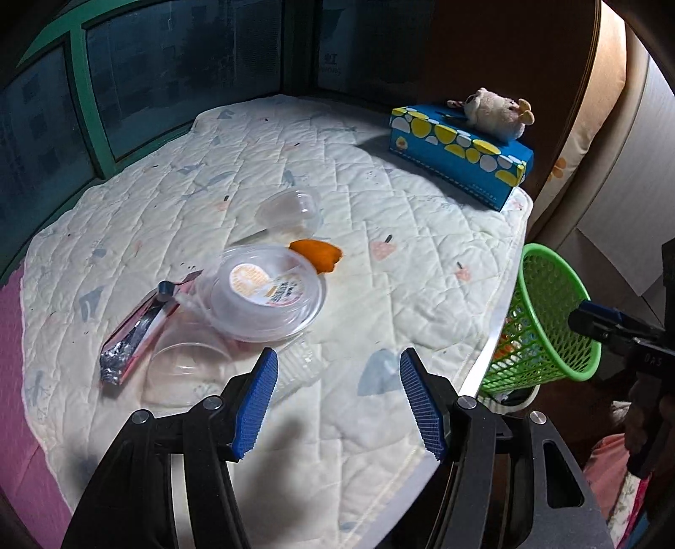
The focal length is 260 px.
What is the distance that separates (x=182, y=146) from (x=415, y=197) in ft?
1.59

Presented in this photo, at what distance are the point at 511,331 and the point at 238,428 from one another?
0.42m

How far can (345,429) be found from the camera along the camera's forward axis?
0.17 meters

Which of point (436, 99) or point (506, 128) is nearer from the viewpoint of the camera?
point (506, 128)

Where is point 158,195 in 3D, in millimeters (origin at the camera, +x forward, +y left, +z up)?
(321, 281, 145)

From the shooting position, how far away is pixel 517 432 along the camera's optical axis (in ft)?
0.20

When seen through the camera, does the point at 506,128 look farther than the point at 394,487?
Yes

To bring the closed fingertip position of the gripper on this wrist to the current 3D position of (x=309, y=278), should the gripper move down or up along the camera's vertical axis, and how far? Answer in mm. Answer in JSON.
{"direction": "up", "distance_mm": 41}

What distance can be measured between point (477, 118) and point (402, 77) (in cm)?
38.2

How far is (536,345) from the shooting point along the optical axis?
0.30 meters

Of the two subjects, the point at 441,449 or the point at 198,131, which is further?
the point at 198,131

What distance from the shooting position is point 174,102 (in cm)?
42.3

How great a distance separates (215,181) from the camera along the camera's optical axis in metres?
0.34

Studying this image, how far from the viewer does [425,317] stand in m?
0.22

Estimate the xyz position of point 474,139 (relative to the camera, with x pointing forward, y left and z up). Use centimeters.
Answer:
(28.9, -19.7, 21.1)

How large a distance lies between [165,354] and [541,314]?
2.254 ft

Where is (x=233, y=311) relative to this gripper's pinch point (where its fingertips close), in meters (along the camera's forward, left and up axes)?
(0.024, 0.065, 0.019)

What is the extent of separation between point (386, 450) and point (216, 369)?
0.475ft

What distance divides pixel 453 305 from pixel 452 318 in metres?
0.01

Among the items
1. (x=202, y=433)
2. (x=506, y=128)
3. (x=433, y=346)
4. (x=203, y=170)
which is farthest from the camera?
(x=203, y=170)

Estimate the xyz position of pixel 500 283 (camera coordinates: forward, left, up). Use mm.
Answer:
(254, -187, 5)

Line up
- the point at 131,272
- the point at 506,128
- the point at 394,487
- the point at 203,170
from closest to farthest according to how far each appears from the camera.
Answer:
1. the point at 394,487
2. the point at 131,272
3. the point at 506,128
4. the point at 203,170

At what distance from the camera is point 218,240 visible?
267 mm

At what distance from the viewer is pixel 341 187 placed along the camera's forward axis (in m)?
0.33

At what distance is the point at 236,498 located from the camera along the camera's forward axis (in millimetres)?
127

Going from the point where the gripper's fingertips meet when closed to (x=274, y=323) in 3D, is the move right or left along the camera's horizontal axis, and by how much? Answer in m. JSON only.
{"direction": "left", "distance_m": 0.040}

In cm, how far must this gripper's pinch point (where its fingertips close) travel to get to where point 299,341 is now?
8.1
